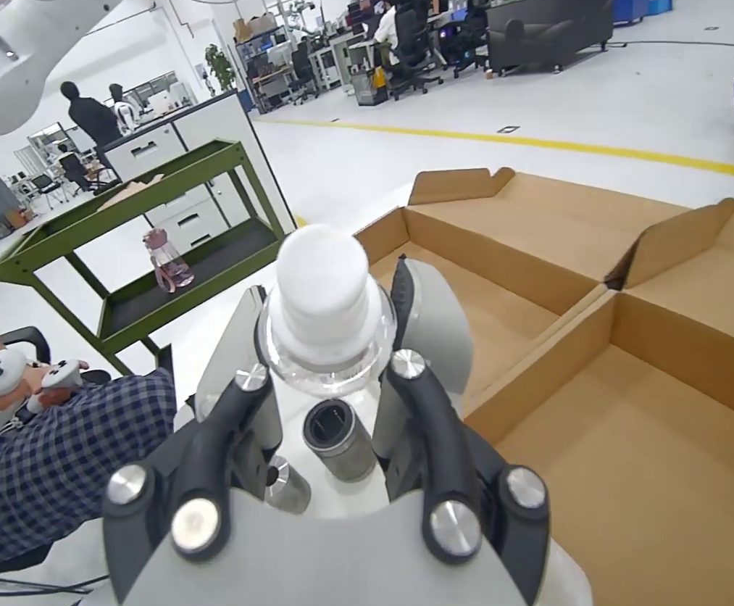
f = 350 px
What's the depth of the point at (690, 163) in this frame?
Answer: 148.4 centimeters.
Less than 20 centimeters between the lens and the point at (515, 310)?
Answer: No.
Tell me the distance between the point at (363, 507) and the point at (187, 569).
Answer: 30.4 centimeters.
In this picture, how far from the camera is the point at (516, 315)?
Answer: 41.3 centimeters.
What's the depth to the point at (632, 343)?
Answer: 32.8 centimeters.
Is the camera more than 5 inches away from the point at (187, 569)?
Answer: No.
